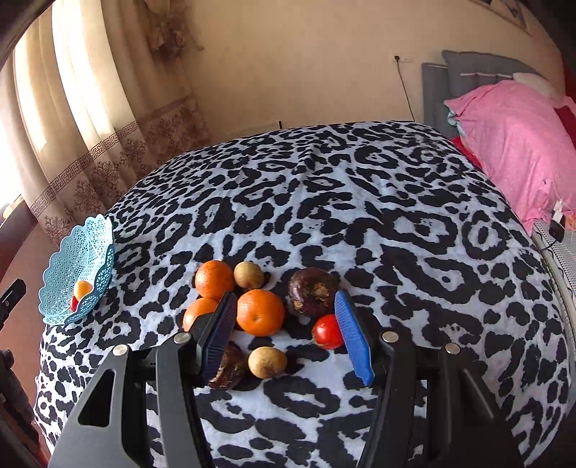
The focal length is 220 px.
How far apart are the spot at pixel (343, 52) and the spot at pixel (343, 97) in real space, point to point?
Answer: Roughly 344 mm.
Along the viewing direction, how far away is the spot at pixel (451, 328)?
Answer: Roughly 135 mm.
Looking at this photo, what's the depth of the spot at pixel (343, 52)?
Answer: Roughly 1072 mm.
